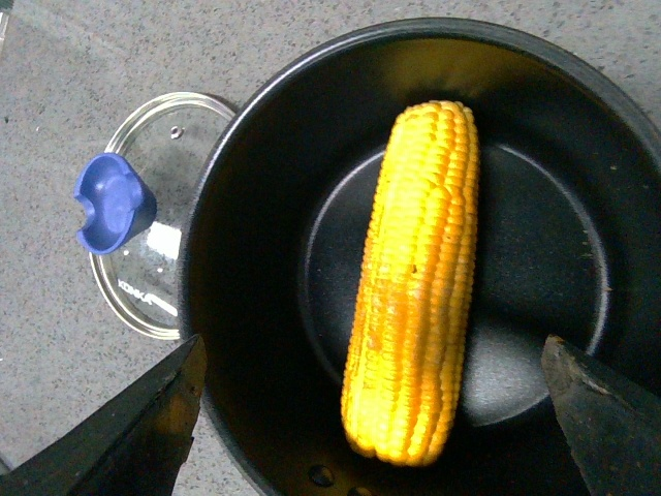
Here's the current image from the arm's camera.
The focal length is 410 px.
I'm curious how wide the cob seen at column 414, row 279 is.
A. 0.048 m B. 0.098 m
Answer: A
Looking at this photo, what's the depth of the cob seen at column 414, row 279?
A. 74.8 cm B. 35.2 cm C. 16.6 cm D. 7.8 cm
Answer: C
